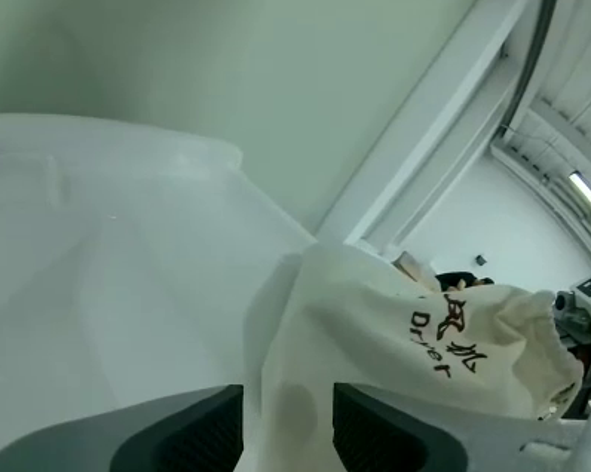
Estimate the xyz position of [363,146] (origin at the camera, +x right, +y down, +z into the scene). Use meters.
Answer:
(0.300, -0.408, 0.977)

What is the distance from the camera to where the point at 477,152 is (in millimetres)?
2172

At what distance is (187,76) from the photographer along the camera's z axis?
35.7 cm

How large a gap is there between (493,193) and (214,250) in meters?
4.41

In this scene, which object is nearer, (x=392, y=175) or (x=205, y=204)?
(x=205, y=204)

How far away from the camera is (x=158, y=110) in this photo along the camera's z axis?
1.181 feet

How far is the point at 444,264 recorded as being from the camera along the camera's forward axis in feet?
11.41

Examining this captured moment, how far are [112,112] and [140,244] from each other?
0.29 metres

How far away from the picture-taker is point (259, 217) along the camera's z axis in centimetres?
32.4

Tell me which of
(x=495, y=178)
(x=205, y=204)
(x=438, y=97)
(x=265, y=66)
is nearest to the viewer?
(x=205, y=204)

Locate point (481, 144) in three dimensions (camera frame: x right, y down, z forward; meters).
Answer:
(2.120, -1.126, 2.130)

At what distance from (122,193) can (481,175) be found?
445.1cm

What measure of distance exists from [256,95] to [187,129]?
175mm

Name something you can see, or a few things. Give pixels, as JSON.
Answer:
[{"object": "bag", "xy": [443, 336]}]

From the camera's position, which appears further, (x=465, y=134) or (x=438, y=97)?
(x=465, y=134)

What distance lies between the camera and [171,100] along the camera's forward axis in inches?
14.38

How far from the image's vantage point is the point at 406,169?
1.06 m

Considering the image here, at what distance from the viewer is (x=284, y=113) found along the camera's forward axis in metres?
0.57
